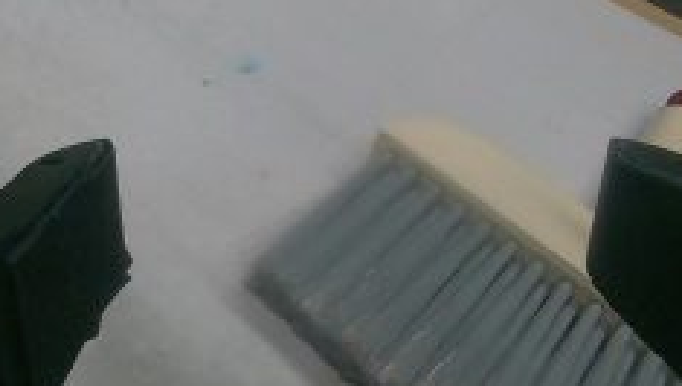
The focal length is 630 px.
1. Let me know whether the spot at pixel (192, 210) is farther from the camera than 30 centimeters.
no
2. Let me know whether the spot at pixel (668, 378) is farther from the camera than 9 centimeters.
yes
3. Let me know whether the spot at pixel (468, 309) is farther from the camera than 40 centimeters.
no
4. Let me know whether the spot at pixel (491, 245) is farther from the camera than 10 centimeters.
yes
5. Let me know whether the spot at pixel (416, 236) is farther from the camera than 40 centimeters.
no
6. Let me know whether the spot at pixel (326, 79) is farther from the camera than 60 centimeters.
no
